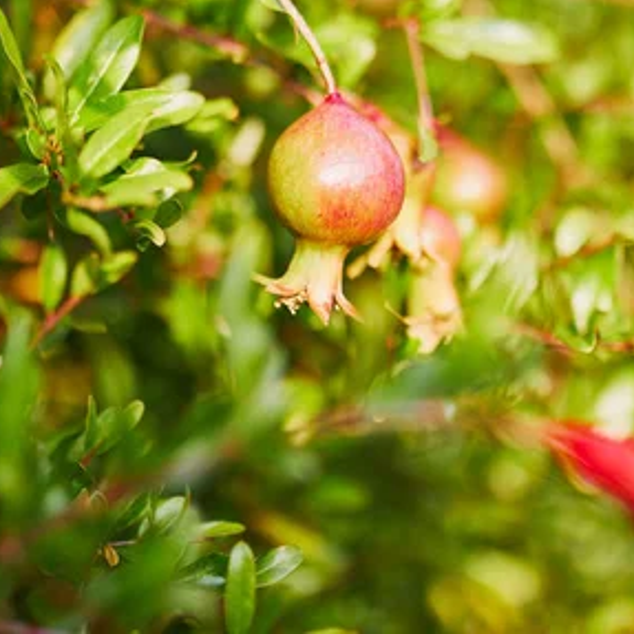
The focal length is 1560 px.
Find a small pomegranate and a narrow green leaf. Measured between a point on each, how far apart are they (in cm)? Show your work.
Small pomegranate: at (330, 199), depth ≈ 41.5 cm
Narrow green leaf: at (14, 58), depth ≈ 40.3 cm
Difference in the image plane ≈ 8.9 cm
Depth difference = 41.5 - 40.3 = 1.2 cm
Straight-line distance = √(difference in the image plane² + depth difference²) = √(8.9² + 1.2²) = 9.0 cm
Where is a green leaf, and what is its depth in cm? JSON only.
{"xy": [491, 40], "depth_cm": 51.1}
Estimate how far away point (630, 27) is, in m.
0.658
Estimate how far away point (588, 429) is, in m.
0.520
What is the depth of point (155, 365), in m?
0.585
